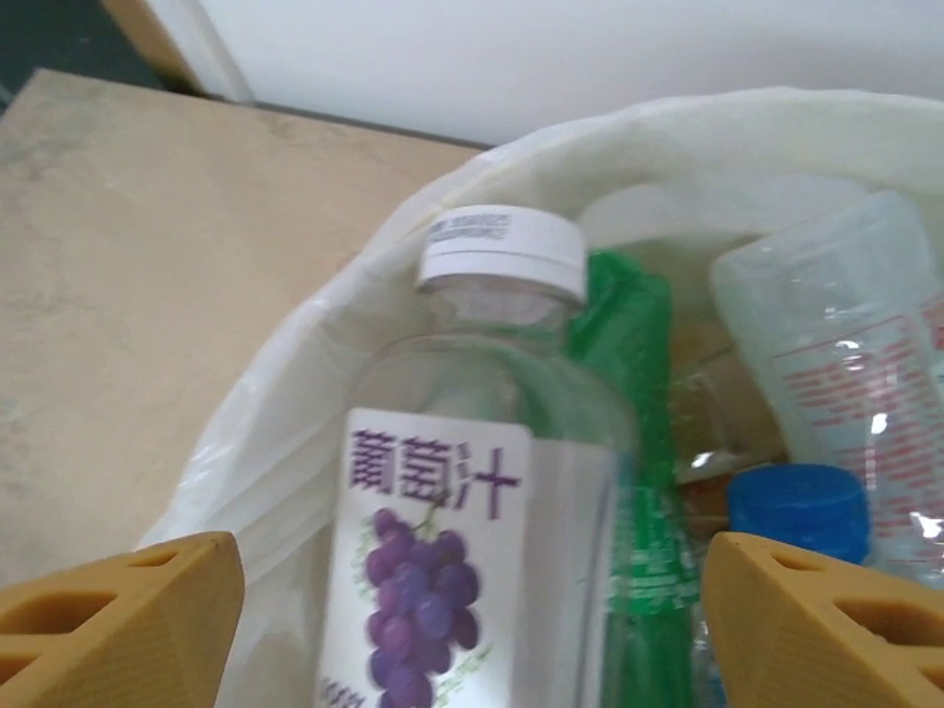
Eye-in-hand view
Input: If the liner were knocked directly away from the blue cap at (797, 509), would it slide toward the right or left edge of the picture?
A: right B: left
Output: B: left
Input: Which way should I slide the picture under the crop box to centre the blue cap at (797, 509), left or right?
A: right B: left
Output: B: left
Input: Is the grape bottle at (459, 516)'s center x pixel coordinate less than the liner's?
A: no B: yes
Output: A: no
